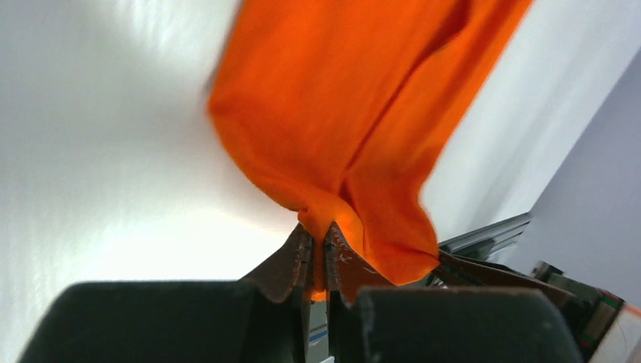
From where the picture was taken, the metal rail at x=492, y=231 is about 0.57 m away.
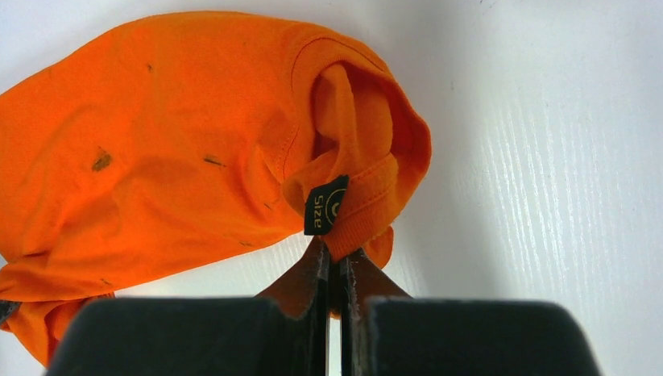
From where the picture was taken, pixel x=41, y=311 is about 0.32 m away.
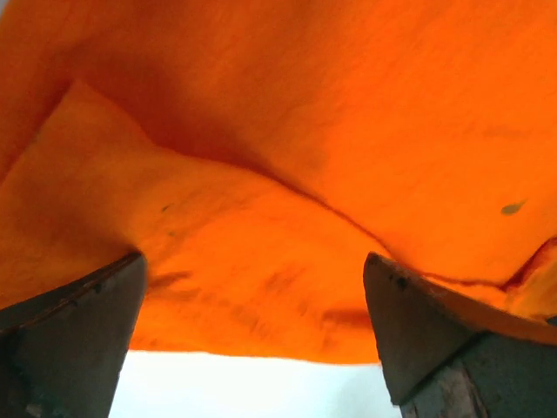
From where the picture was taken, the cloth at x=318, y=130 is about 0.15 m away.
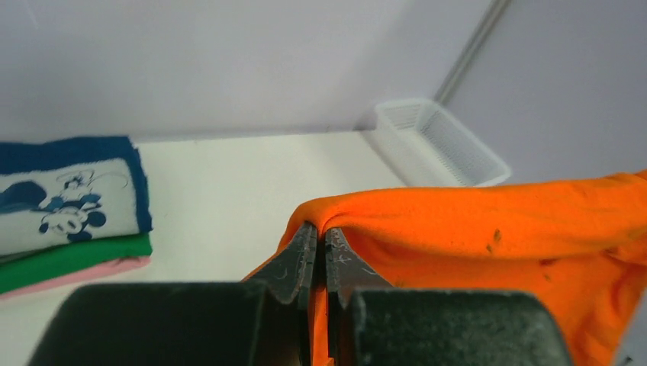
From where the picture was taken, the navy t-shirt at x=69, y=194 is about 0.50 m away.
